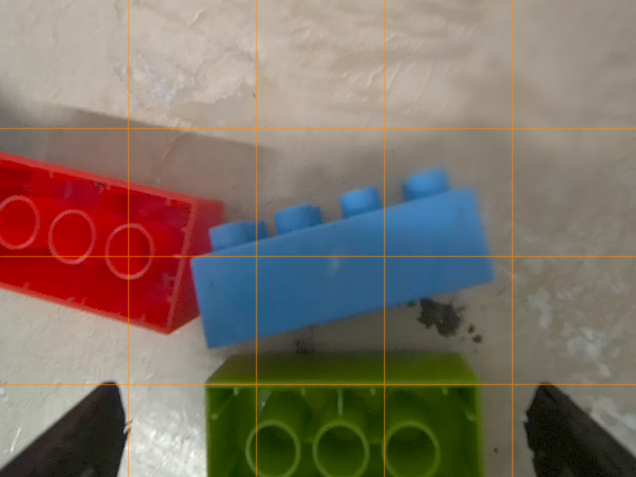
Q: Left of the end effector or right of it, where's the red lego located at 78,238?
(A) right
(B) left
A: B
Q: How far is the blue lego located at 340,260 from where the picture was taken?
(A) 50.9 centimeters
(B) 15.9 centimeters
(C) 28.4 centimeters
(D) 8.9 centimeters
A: D
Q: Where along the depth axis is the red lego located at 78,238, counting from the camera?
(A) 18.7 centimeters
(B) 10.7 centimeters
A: B
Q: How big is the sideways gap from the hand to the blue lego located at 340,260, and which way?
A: 0.4 centimeters right.
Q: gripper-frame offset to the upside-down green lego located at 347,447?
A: 0.6 centimeters right, 1.2 centimeters down and 0.1 centimeters forward.
